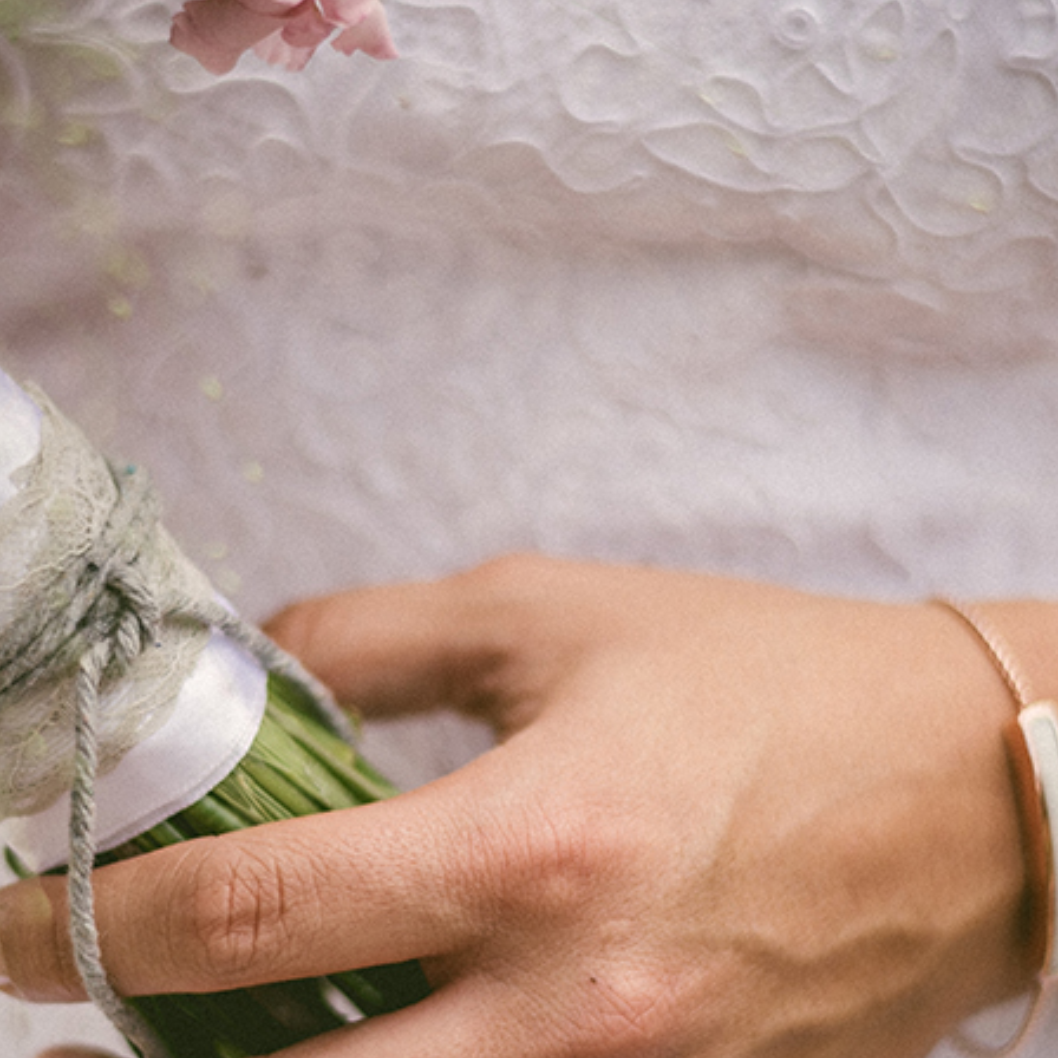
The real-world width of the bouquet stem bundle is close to 1.8 in.
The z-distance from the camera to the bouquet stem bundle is 9.8 in.
